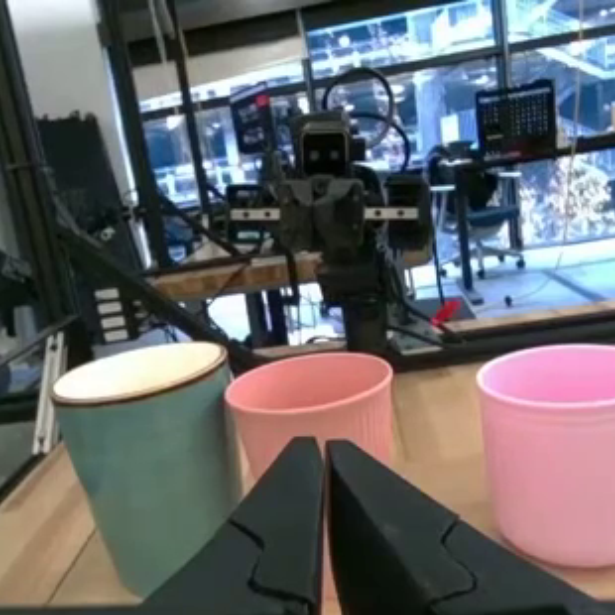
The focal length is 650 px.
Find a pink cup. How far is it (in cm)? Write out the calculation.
Pixel: (562, 385)
Edges: (574, 346), (574, 564)
Span in pixels = 564 - 346 = 218 px
Actual span ≈ 11.2 cm
Depth = focal length * actual span / span in pixels = 650 * 11.2 / 218 = 33.4 cm
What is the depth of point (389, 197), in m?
0.59
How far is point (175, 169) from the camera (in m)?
4.46
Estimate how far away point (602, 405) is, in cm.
26.8
